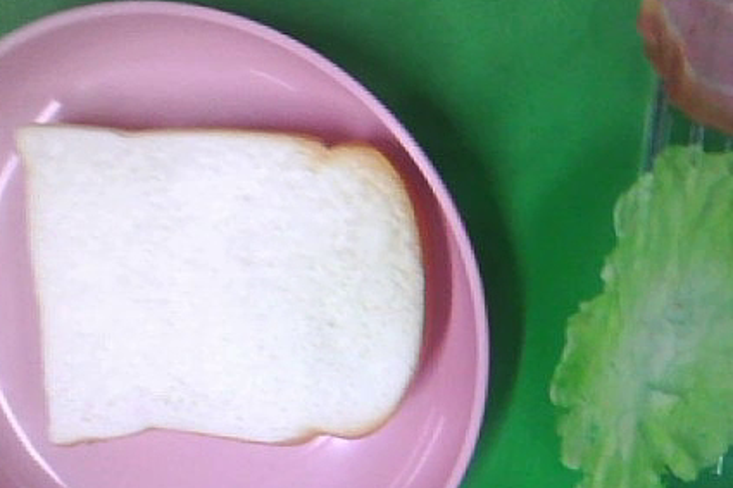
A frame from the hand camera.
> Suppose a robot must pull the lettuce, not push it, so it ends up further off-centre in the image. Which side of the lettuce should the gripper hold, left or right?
right
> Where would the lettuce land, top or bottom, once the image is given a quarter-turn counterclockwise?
top
